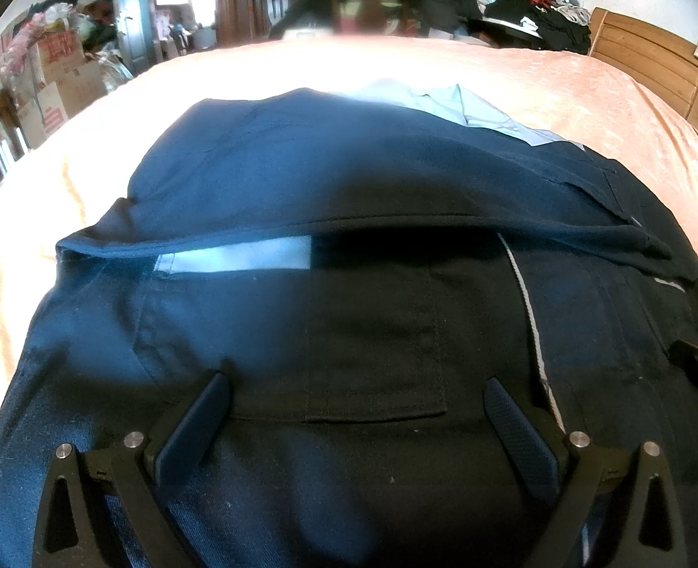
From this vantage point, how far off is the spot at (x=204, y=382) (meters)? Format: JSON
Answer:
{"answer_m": 0.091}
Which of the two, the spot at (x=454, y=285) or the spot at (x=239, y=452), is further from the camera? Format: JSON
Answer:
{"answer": "spot at (x=454, y=285)"}
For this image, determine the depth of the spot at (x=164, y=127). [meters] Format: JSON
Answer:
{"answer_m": 0.271}
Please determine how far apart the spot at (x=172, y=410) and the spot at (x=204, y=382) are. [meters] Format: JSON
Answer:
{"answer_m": 0.017}
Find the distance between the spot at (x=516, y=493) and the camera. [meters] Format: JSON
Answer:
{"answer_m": 0.065}
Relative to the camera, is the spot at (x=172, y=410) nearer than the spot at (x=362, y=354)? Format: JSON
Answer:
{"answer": true}
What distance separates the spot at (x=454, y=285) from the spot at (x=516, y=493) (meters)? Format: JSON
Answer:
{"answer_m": 0.084}
